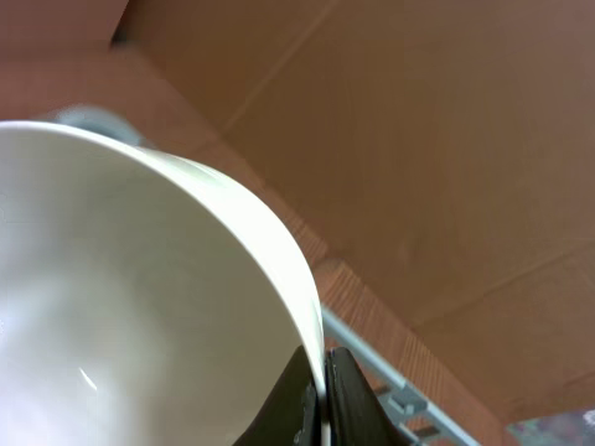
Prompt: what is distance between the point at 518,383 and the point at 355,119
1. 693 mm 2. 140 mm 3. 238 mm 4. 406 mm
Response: 4

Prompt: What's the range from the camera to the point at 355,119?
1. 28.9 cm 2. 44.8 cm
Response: 2

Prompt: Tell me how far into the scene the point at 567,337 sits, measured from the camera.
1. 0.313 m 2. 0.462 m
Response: 2

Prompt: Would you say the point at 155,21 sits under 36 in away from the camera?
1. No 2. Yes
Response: 2

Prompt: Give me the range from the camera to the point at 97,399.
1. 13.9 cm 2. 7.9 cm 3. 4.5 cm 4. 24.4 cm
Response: 1

